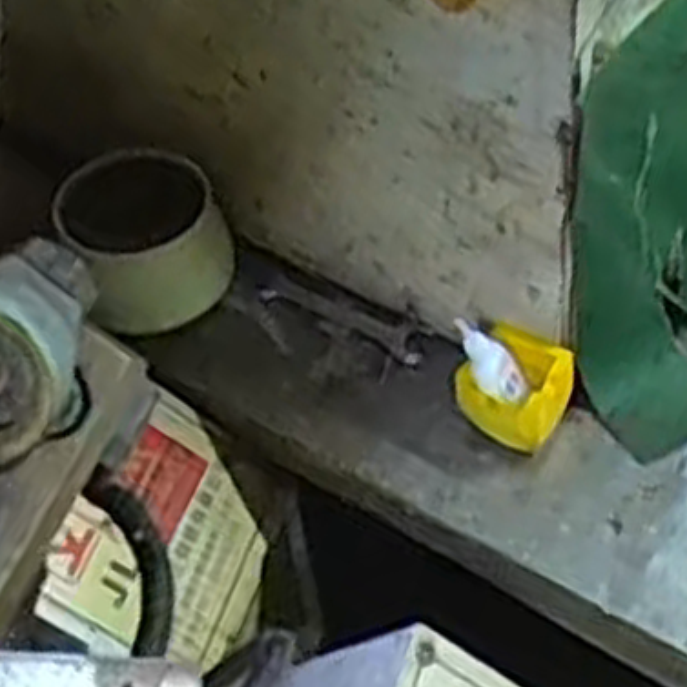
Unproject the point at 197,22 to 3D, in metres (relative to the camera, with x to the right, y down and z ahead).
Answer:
(-0.095, -0.208, 0.877)

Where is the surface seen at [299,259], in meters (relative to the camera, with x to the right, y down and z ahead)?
(-0.033, -0.063, 1.021)

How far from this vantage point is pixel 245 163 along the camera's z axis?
0.97m

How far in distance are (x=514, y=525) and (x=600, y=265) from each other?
0.578ft

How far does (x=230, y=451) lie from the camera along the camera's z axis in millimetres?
994

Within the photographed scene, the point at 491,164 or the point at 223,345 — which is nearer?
the point at 491,164

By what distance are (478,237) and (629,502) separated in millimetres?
197

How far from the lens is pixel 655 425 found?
3.005ft

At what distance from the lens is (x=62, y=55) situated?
38.65 inches

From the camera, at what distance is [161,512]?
0.95 m

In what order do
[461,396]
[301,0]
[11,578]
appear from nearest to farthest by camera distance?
[11,578], [301,0], [461,396]

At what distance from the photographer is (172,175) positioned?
1022mm

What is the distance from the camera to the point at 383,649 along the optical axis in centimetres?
73.4

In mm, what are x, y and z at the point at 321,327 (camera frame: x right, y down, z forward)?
(-16, -12, 999)

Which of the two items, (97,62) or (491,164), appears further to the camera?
(97,62)

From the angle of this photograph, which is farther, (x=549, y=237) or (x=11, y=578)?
(x=549, y=237)

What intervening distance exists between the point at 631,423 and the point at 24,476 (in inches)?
24.14

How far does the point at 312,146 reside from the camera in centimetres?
90.1

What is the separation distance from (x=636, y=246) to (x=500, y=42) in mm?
205

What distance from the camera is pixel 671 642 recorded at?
2.686 ft

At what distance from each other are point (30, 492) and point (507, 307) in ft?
1.83

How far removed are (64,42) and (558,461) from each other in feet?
1.49

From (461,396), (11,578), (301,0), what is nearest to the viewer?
(11,578)
